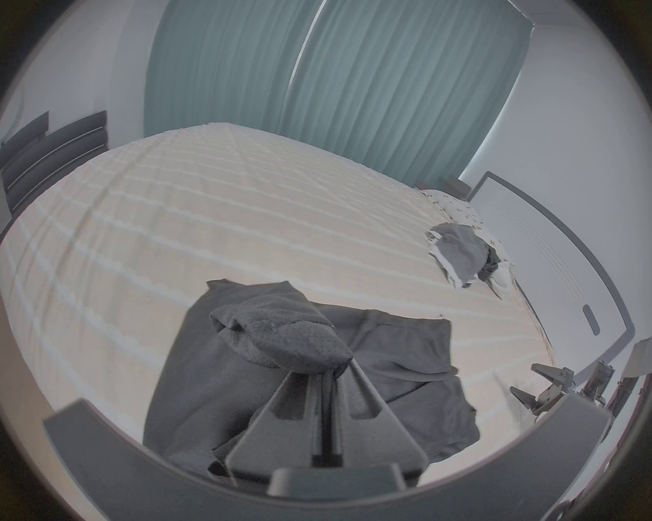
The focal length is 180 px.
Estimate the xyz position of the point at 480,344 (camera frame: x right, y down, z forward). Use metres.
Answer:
(0.347, 0.187, 0.293)

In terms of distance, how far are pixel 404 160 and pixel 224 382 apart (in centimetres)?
176.2

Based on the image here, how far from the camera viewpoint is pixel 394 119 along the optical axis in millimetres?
1126

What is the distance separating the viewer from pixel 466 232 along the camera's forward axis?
0.471 metres

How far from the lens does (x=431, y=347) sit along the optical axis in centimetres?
23.4

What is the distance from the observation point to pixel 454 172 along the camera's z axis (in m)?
1.344

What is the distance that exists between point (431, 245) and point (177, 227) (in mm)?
659

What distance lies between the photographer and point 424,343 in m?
0.235

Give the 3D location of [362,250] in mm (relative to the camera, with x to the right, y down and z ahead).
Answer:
(78, -21, 371)

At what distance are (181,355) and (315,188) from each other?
20.28 inches

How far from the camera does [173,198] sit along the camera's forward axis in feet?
0.916

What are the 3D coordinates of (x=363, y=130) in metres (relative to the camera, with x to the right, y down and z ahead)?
(0.313, -1.066, 1.217)

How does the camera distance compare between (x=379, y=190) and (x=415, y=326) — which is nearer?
(x=415, y=326)

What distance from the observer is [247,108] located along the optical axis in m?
1.115

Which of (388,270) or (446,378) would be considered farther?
(388,270)

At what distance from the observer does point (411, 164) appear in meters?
1.369

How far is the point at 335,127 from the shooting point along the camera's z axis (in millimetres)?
1223

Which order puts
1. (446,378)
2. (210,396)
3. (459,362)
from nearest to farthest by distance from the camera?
(210,396) < (446,378) < (459,362)

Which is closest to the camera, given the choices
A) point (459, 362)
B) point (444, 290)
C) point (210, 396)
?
point (210, 396)

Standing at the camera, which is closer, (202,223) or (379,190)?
(202,223)

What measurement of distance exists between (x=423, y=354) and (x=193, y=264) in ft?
1.170

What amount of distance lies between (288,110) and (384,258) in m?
1.493

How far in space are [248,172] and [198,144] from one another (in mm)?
345
